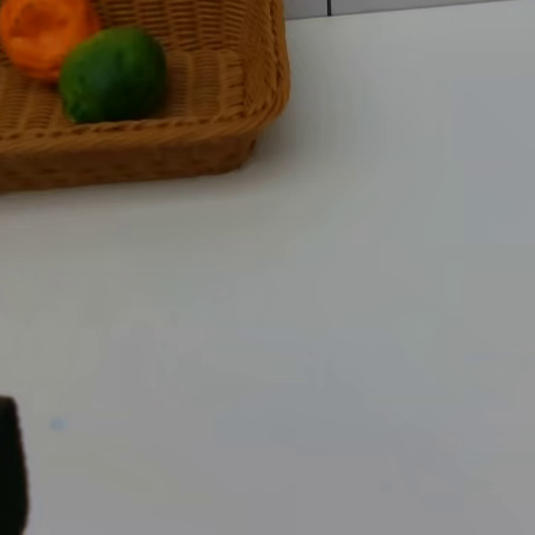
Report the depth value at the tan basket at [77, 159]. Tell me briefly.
Roughly 505mm.
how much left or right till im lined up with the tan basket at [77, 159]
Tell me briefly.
Close to 143mm left.
